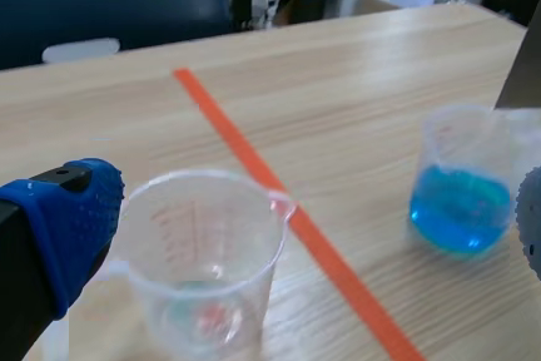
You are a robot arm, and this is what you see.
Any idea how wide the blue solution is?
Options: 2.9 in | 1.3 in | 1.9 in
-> 2.9 in
